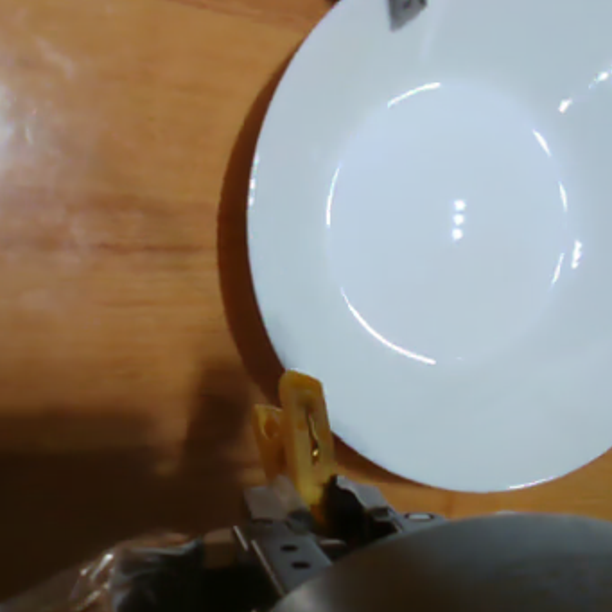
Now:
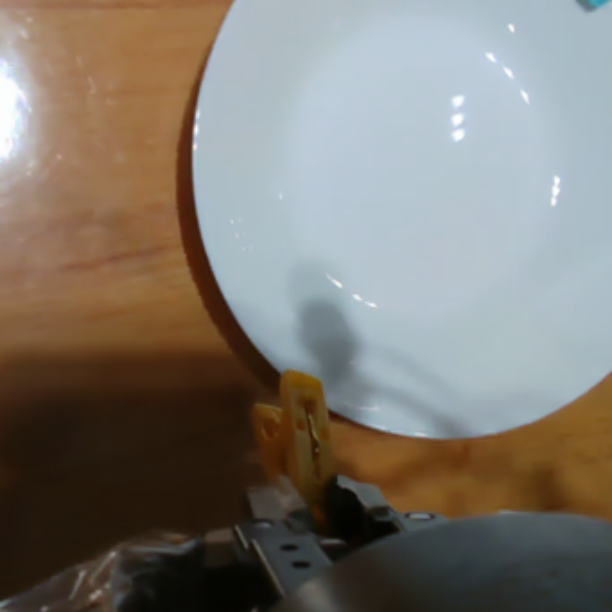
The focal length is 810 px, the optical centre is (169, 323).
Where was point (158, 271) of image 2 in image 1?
[189, 271]
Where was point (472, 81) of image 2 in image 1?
[512, 153]
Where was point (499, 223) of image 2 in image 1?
[516, 293]
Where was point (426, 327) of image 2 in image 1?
[433, 378]
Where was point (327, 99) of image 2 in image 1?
[380, 139]
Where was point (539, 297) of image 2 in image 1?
[543, 370]
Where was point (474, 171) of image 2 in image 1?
[501, 238]
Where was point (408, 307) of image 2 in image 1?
[419, 356]
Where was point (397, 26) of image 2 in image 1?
[456, 86]
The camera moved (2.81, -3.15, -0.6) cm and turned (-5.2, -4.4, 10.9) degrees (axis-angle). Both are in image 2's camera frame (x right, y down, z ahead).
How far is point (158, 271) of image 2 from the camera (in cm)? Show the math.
Match in image 1: (189, 271)
Lens distortion: small
Without the rotation = (189, 271) rotated by (5.2, 4.4, -10.9) degrees = (234, 188)
Disparity in y = 188 - 271 = -83 px
Pixels from centre = 188 - 323 = -135 px
Depth = (focal length · move down - pixels from centre · move ahead) / disparity = (810 · (-3.15) - (-135) · (-0.6)) / (-83) = (-2551.5 - 81) / (-83) = -2632.5 / (-83) = 31.7 cm
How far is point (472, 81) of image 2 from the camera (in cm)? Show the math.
Match in image 1: (512, 153)
Lens distortion: small
Without the rotation = (512, 153) rotated by (5.2, 4.4, -10.9) degrees = (550, -5)
Disparity in y = -5 - 81 = -86 px
Pixels from centre = -5 - 323 = -328 px
Depth = (focal length · move down - pixels from centre · move ahead) / disparity = (810 · (-3.15) - (-328) · (-0.6)) / (-86) = (-2551.5 - 196.8) / (-86) = -2748.3 / (-86) = 32.0 cm
